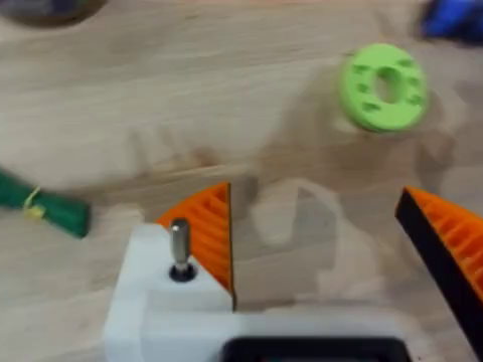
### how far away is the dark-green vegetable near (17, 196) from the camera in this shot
Looks like 28.9 cm.

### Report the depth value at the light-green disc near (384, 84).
It's 38.9 cm away.

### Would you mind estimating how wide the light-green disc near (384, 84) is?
I'd say 9.1 cm.

